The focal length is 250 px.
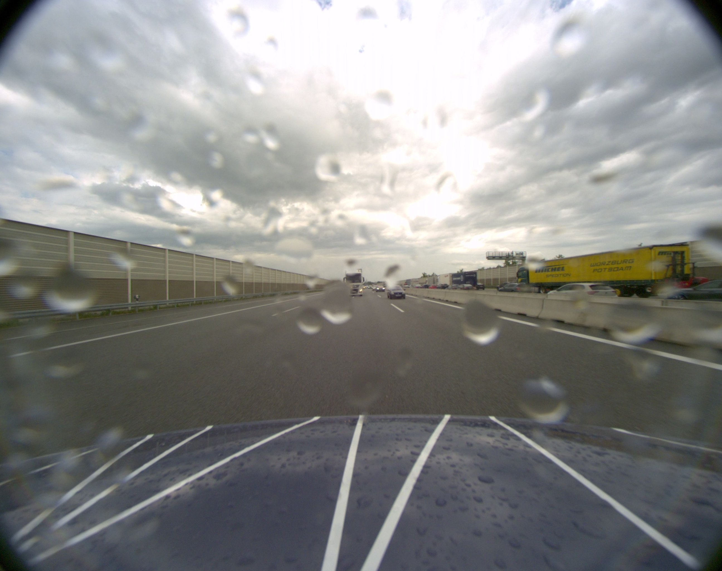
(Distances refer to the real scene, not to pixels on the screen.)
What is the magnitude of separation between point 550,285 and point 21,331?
1649 inches

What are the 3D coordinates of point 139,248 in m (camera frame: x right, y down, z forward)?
(-19.12, -3.37, 21.75)

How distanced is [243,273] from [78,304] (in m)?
23.9

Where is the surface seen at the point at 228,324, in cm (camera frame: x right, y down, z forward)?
(-639, 171, 1211)

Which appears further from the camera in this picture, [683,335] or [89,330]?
[89,330]

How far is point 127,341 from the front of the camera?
8.64 m

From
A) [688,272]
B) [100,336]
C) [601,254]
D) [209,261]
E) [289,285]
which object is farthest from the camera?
[289,285]

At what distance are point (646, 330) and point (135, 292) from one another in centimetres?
2994

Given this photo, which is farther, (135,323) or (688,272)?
(688,272)

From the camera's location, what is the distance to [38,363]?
6.22 metres

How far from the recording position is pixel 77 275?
673 inches

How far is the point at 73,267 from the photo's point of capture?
16702mm

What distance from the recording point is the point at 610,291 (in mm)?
14334

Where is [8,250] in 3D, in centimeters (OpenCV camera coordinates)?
(-1920, -203, 1376)

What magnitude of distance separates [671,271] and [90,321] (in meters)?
37.9

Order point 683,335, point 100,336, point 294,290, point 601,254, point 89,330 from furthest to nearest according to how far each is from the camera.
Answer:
1. point 294,290
2. point 601,254
3. point 89,330
4. point 100,336
5. point 683,335

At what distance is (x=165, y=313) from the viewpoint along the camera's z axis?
61.3 ft

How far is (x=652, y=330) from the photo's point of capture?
6.18 metres

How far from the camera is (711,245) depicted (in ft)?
90.0

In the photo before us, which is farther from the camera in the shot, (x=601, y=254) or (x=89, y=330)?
(x=601, y=254)

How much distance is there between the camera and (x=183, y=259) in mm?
27109

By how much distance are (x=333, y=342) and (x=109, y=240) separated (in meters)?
22.3

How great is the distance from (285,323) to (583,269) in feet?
91.1
